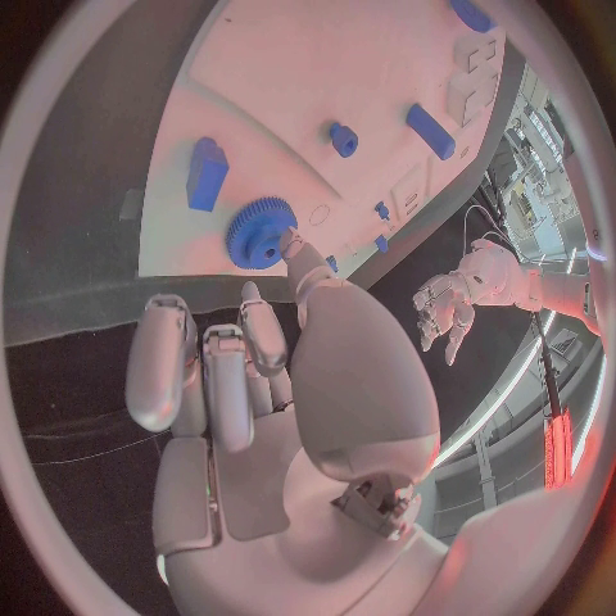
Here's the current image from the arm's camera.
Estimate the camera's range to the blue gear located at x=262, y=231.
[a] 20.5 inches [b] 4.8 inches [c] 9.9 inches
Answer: b
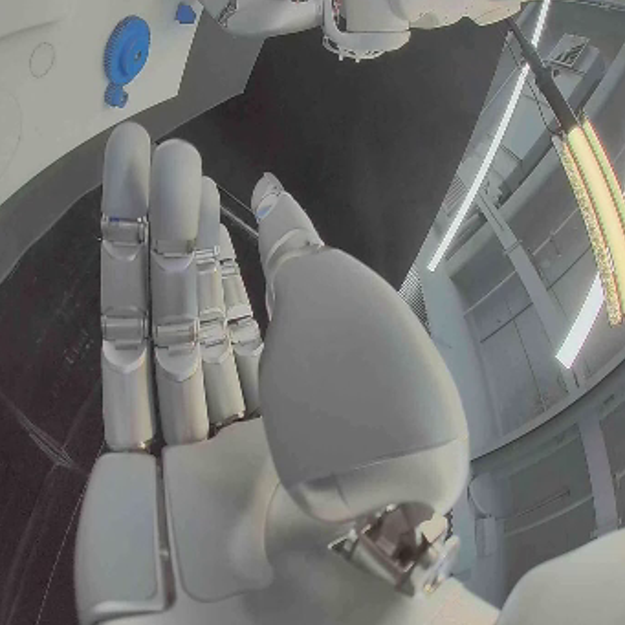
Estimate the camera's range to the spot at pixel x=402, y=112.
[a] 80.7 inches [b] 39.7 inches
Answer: b
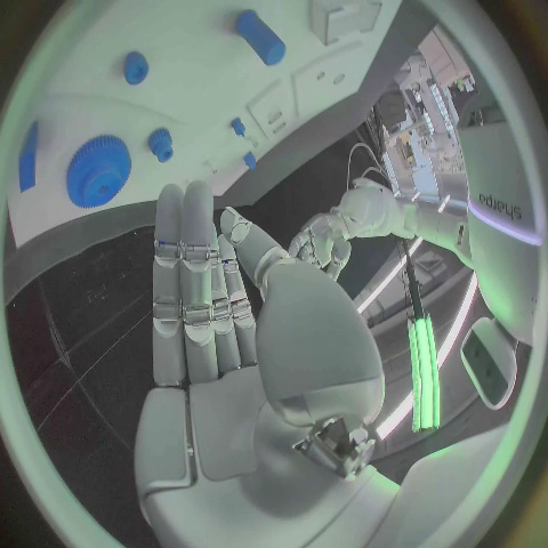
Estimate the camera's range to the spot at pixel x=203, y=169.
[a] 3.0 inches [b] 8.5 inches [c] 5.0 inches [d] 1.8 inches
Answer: b
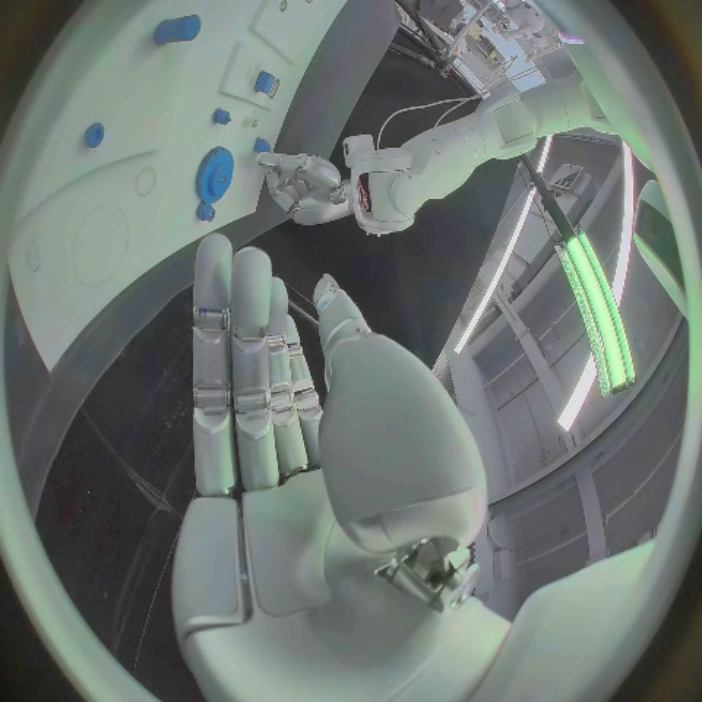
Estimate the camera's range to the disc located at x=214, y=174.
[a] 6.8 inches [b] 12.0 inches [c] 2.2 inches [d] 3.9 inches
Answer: a
